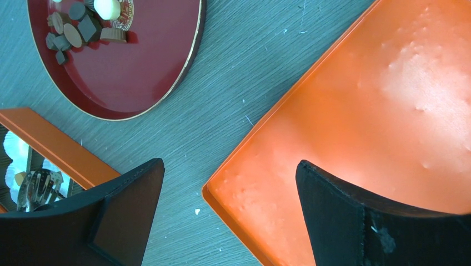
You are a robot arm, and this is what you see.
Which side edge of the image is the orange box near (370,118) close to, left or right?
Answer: right
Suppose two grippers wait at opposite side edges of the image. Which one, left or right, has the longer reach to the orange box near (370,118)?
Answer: left
